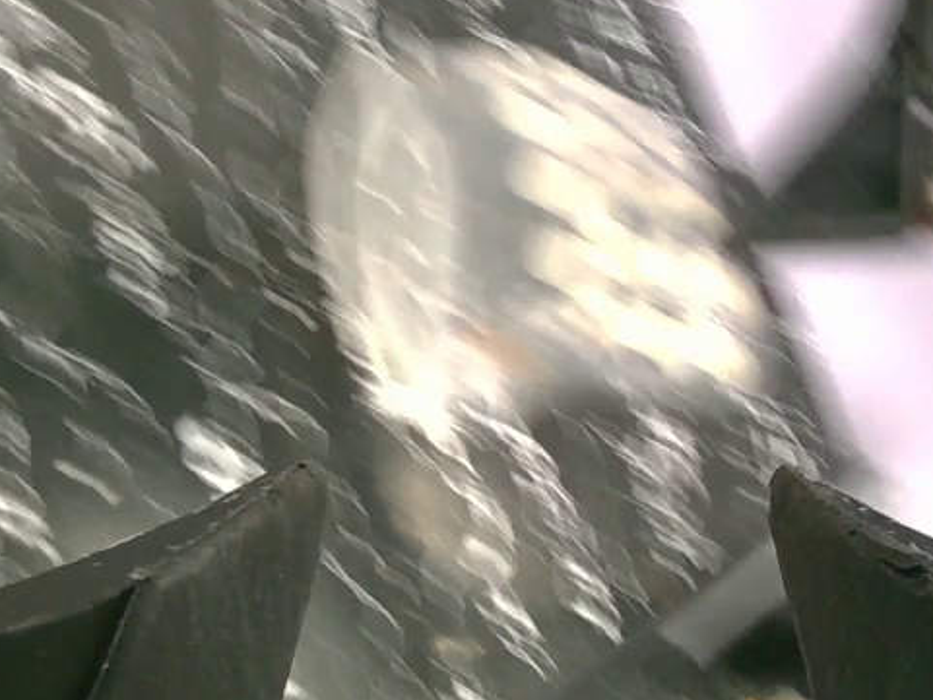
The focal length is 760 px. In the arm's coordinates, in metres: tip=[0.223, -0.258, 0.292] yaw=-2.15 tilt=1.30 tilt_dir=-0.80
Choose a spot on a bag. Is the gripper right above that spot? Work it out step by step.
Bag: at (520, 243)
Where the gripper would land: (177, 585)
Gap right in the picture ≈ 0.192 m
Gap up in the picture ≈ 0.260 m
Picture right, in the arm's axes = (cos(yaw), sin(yaw)) = (cos(-2.15), sin(-2.15)) = (-0.547, -0.837)
Picture up, in the arm's axes = (-sin(yaw), cos(yaw)) = (0.837, -0.547)
Move = gap right · picture right + gap up · picture up = 0.192 · (-0.547, -0.837) + 0.260 · (0.837, -0.547) = (0.113, -0.303) m
Target = tip + move = (0.223, -0.258) + (0.113, -0.303) = (0.336, -0.561) m
Distance to move = √(0.113² + (-0.303)²) = 0.323 m
Lined up (within 0.02 m)? 0.323 ≥ 0.02, so no
